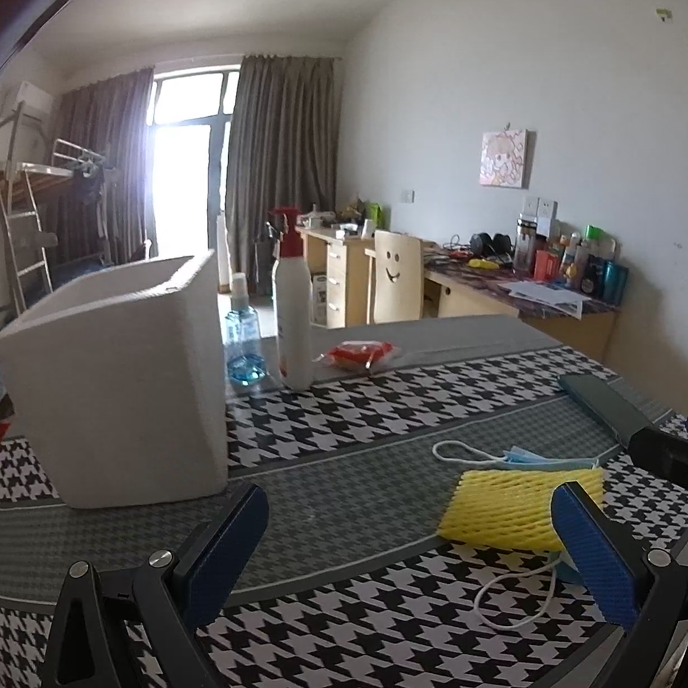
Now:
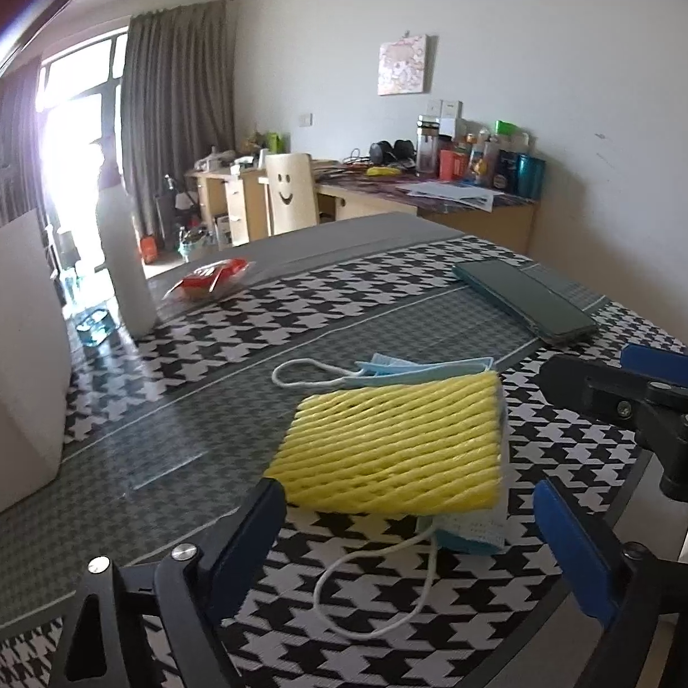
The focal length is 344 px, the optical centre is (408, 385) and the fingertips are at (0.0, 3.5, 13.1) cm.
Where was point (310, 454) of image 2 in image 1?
[475, 510]
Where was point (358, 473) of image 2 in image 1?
[515, 524]
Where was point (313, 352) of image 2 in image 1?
[461, 437]
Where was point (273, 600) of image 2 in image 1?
[444, 604]
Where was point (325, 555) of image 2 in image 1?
[481, 577]
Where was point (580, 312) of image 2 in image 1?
[651, 423]
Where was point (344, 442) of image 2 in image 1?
[501, 504]
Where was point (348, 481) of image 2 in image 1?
[508, 528]
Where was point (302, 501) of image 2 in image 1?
[469, 540]
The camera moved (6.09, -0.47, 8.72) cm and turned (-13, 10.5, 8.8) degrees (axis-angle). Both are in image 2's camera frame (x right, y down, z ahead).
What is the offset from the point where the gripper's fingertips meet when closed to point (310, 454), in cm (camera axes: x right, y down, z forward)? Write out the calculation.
Match in image 1: (475, 510)
Lens distortion: too large to triangulate
Estimated depth ≈ 15.7 cm
Right of the camera ≈ -4.7 cm
Down from the camera ≈ 3.3 cm
Offset = (right, down, depth) - fingertips = (-4.7, 3.3, 15.7) - (0.0, 3.5, 13.1) = (-4.7, -0.2, 2.6) cm
Between the fingers? no
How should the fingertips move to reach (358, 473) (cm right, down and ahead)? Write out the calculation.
Match in image 1: (515, 524)
Lens distortion: too large to triangulate
Estimated depth ≈ 14.2 cm
Right of the camera ≈ -2.1 cm
Down from the camera ≈ 3.8 cm
Offset = (right, down, depth) - fingertips = (-2.1, 3.8, 14.2) - (0.0, 3.5, 13.1) = (-2.1, 0.3, 1.1) cm
Between the fingers? maybe
